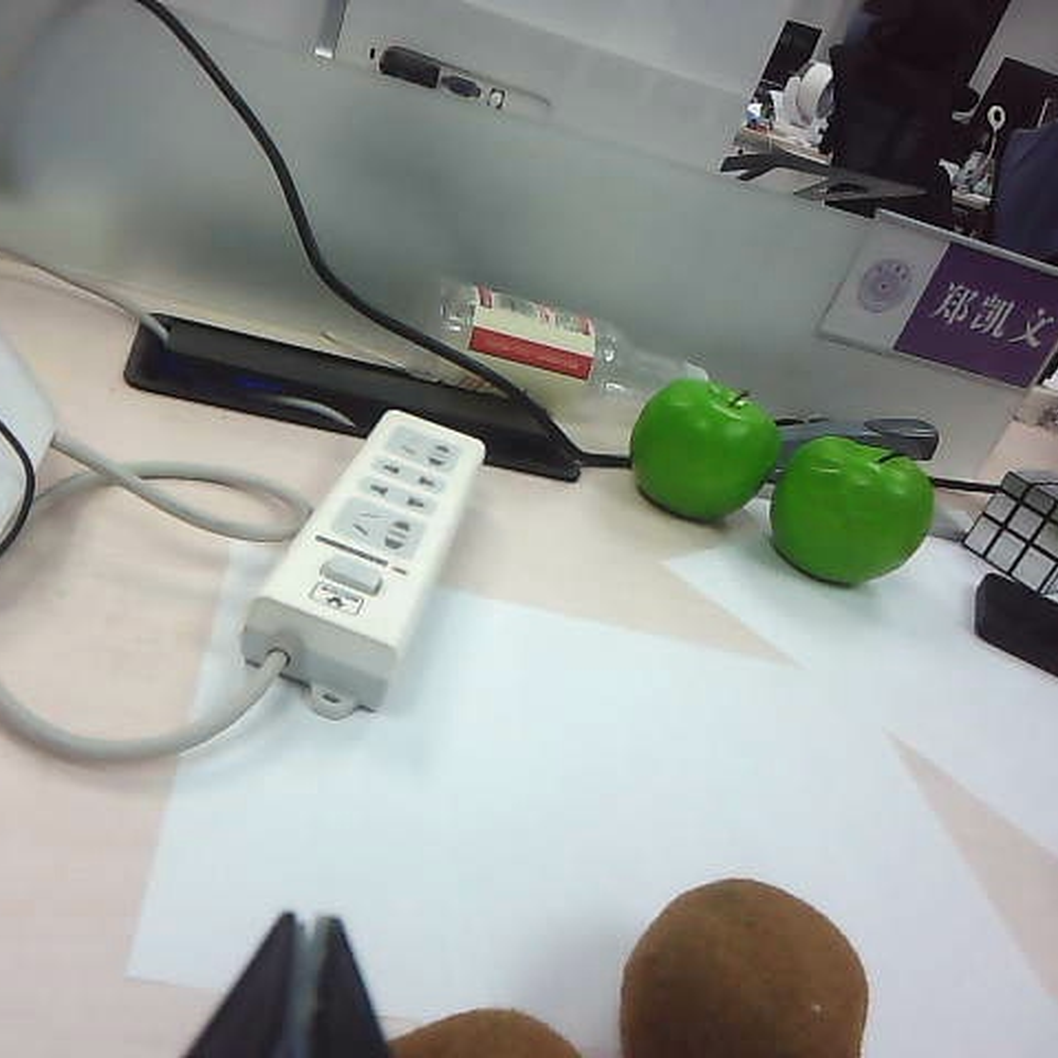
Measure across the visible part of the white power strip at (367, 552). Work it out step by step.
Real size: about 5.5 cm
Opposite edges: (304, 525), (433, 581)
Size in pixels = sqrt((433 - 304)^2 + (581 - 525)^2) = 141 px
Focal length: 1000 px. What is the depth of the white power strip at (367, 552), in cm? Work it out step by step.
Depth = focal length * real size / size in pixels = 1000 * 5.5 / 141 = 39.0 cm
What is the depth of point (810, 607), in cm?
53.1
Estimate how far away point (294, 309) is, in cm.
67.1
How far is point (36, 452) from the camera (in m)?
0.376
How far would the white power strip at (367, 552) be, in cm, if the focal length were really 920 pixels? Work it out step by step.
Depth = focal length * real size / size in pixels = 920 * 5.5 / 141 = 35.9 cm
